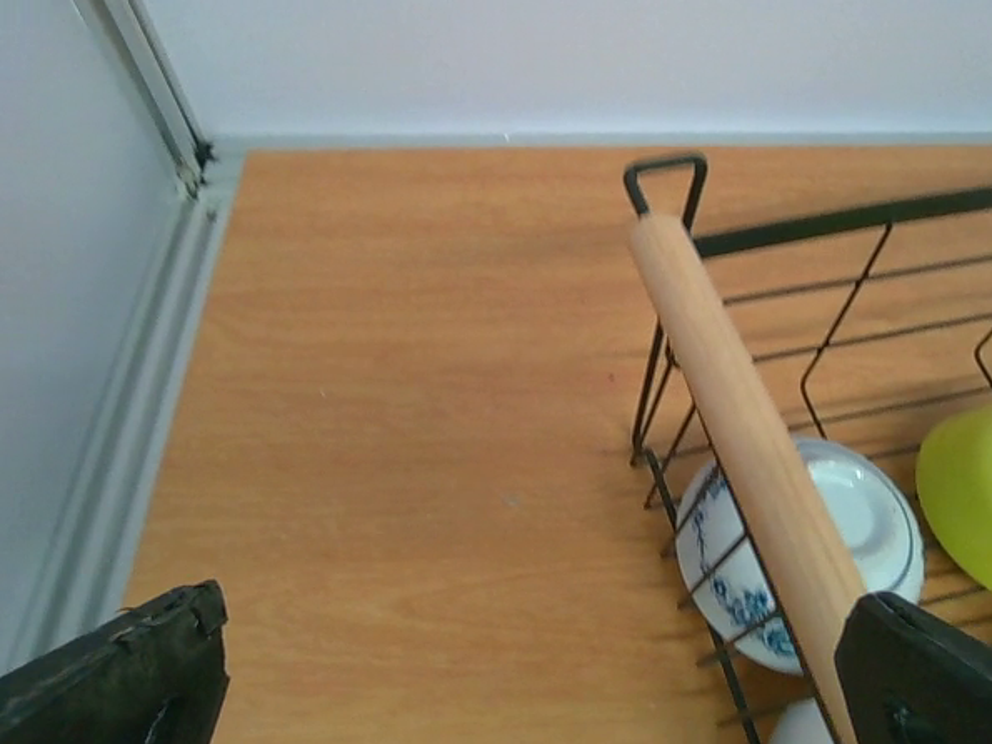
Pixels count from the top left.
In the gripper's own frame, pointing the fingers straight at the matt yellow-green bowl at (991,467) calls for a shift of 0.220 m to the right and 0.096 m down.
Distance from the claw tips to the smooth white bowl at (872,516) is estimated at 0.244 m.
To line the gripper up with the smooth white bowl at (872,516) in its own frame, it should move 0.149 m to the right and 0.101 m down.
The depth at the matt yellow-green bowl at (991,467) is 0.313 m.
